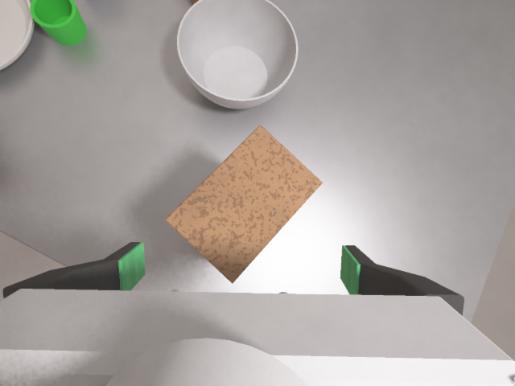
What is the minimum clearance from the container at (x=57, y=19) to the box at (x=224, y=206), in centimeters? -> 26
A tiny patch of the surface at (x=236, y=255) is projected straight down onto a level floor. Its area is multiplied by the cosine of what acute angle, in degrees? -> 0
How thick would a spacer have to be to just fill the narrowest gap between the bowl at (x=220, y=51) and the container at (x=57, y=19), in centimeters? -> 13
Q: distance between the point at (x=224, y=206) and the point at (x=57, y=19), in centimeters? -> 37
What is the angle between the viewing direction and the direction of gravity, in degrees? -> 11
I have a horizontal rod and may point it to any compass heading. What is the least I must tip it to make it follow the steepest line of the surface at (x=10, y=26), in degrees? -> 0
